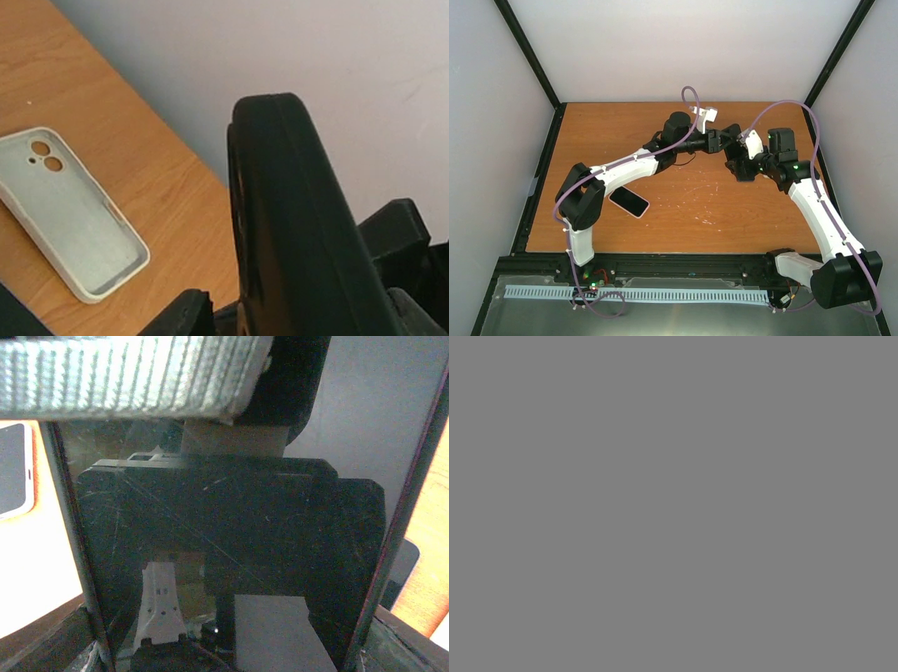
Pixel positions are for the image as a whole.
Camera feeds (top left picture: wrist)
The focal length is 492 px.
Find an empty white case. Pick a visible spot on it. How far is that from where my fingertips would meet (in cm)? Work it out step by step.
Where the fingertips would meet: pixel (293, 319), depth ≈ 9.5 cm
Empty white case: pixel (59, 211), depth ≈ 39.2 cm
Forward = object depth - fingertip depth = 39.2 - 9.5 = 29.7 cm
Right of the fingertips ≈ -18.4 cm
Down from the fingertips ≈ 2.3 cm
Straight-line distance = sqrt(forward^2 + right^2 + down^2) = sqrt(29.7^2 + (-18.4)^2 + 2.3^2) = 35.0 cm
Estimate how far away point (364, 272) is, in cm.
7.0
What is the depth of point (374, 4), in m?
0.51
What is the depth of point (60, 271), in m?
0.36
